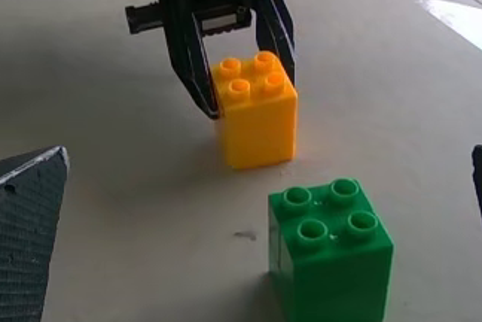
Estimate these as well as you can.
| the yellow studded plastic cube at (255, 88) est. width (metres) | 0.032 |
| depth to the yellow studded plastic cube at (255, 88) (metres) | 0.253 |
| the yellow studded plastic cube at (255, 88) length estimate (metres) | 0.048 |
